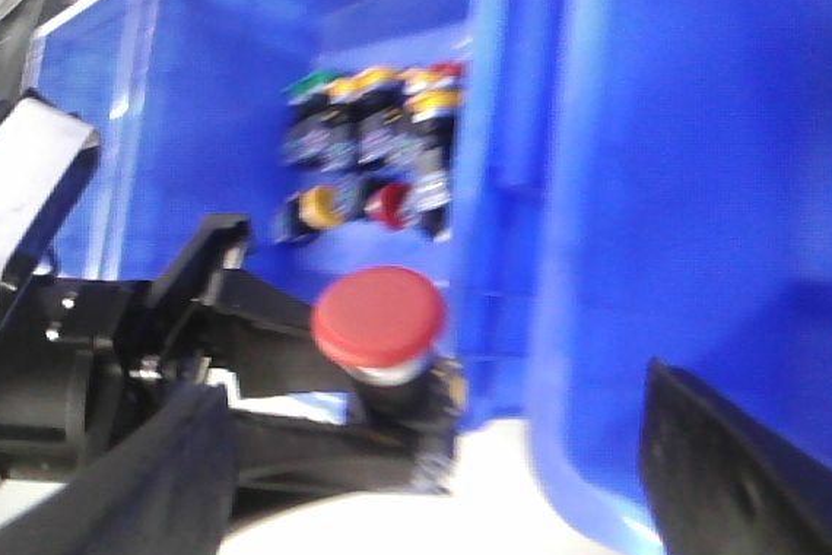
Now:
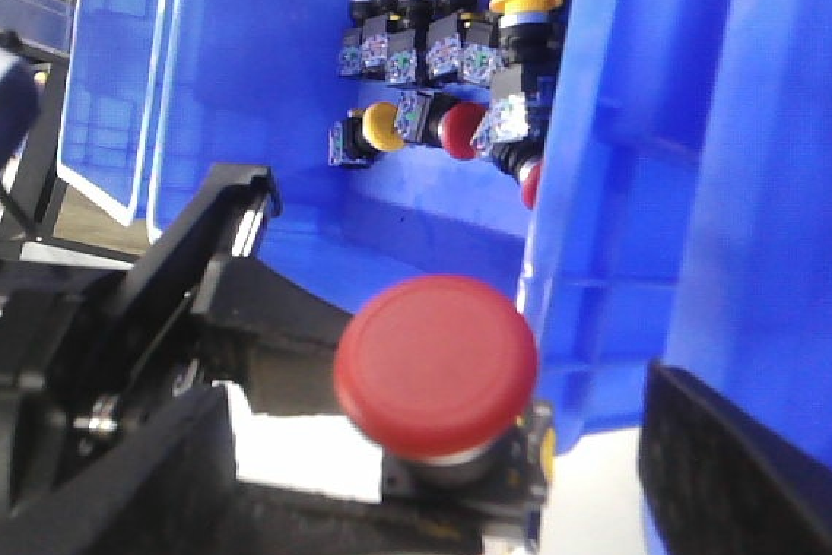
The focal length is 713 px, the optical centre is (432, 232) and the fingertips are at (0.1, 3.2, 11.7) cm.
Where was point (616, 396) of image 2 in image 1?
[514, 386]
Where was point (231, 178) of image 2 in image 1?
[219, 224]
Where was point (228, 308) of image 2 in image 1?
[229, 302]
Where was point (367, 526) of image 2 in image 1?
[337, 439]
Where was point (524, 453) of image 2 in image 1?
[441, 390]
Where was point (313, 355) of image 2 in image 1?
[292, 334]
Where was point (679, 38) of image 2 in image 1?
[541, 119]
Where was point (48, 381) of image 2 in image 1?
[114, 342]
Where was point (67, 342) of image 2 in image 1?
[124, 318]
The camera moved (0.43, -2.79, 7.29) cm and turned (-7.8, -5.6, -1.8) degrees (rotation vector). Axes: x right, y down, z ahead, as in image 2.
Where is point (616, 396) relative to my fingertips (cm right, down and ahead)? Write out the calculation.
In image 1: (514, 386)
Lens distortion: small
With the camera's turn undone = (514, 386) rotated by (7.8, 5.6, 1.8) degrees = (580, 292)
Parallax in y = 292 - 396 = -104 px
Pixels from centre = 292 - 232 = 60 px
Depth = (focal length · move down - pixels from centre · move ahead) / parallax = (713 · (-2.79) - 60 · 7.29) / (-104) = (-1989.27 - 437.4) / (-104) = -2426.67 / (-104) = 23.3 cm
Right of the camera = (x - centre x) · depth / focal length = (616 - 432) · 23.3 / 713 = 6.0 cm
Down from the camera = (y - centre y) · depth / focal length = (396 - 232) · 23.3 / 713 = 5.4 cm
From the fingertips = (right, down, depth) - fingertips = (6.0, 5.4, 23.3) - (0.1, 3.2, 11.7) = (5.9, 2.2, 11.6) cm
Between the fingers? no
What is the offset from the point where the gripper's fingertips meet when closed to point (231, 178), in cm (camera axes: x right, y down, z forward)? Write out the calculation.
In image 1: (219, 224)
Lens distortion: small
With the camera's turn undone = (219, 224) rotated by (7.8, 5.6, 1.8) degrees = (293, 122)
Parallax in x = 293 - 231 = 62 px
Pixels from centre = 293 - 432 = -139 px
Depth = (focal length · move right - pixels from centre · move ahead) / parallax = (713 · 0.43 - (-139) · 7.29) / 62 = (306.59 - (-1013.31)) / 62 = 1319.9 / 62 = 21.3 cm
Right of the camera = (x - centre x) · depth / focal length = (231 - 432) · 21.3 / 713 = -6.0 cm
Down from the camera = (y - centre y) · depth / focal length = (178 - 232) · 21.3 / 713 = -1.6 cm
From the fingertips = (right, down, depth) - fingertips = (-6.0, -1.6, 21.3) - (0.1, 3.2, 11.7) = (-6.1, -4.8, 9.6) cm
Between the fingers? no
